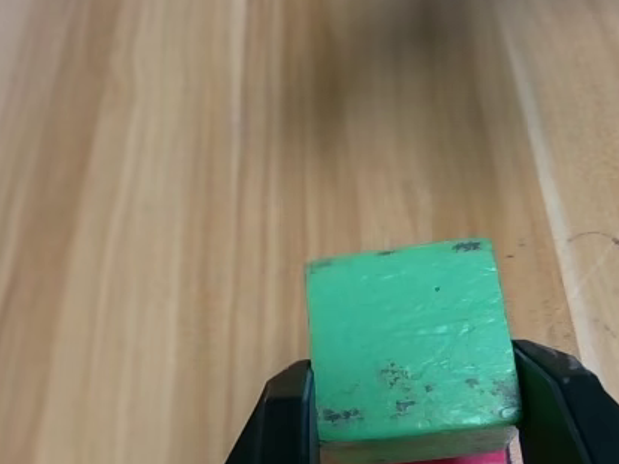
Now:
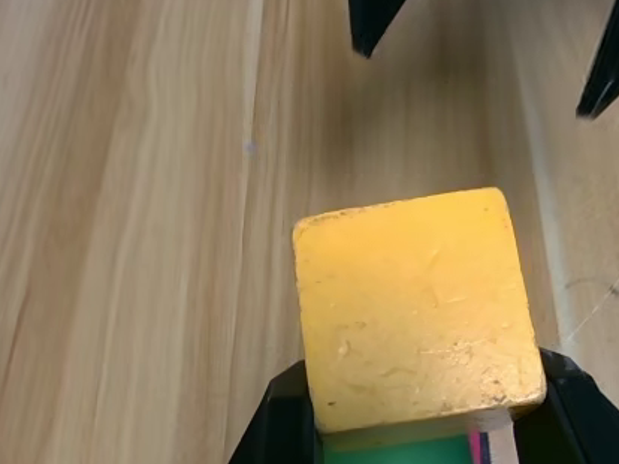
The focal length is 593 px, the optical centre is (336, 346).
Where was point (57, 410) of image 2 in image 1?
[48, 390]
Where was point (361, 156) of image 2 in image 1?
[352, 125]
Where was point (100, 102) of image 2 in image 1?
[84, 85]
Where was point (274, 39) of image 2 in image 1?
[259, 18]
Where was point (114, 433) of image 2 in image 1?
[109, 409]
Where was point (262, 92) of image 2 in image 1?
[249, 68]
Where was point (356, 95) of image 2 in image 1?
[345, 67]
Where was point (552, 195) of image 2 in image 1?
[548, 153]
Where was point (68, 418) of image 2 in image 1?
[59, 397]
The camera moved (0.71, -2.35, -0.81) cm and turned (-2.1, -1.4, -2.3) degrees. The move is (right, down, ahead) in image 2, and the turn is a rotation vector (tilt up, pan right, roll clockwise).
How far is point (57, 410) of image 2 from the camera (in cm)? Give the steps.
Match in image 1: (48, 390)
Lens distortion: small
Without the rotation = (48, 390) rotated by (2.1, 1.4, 2.3) degrees = (65, 357)
Parallax in y = 357 − 410 = -53 px
Pixels from centre = 357 − 346 = 11 px
Depth = (focal length × move down − pixels from centre × move ahead) / parallax = (593 × (-2.35) − 11 × (-0.81)) / (-53) = (-1393.55 − (-8.91)) / (-53) = -1384.64 / (-53) = 26.1 cm
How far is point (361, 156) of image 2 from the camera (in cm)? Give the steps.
Match in image 1: (352, 125)
Lens distortion: small
Without the rotation = (352, 125) rotated by (2.1, 1.4, 2.3) degrees = (376, 101)
Parallax in y = 101 − 156 = -55 px
Pixels from centre = 101 − 346 = -245 px
Depth = (focal length × move down − pixels from centre × move ahead) / parallax = (593 × (-2.35) − (-245) × (-0.81)) / (-55) = (-1393.55 − 198.45) / (-55) = -1592 / (-55) = 28.9 cm
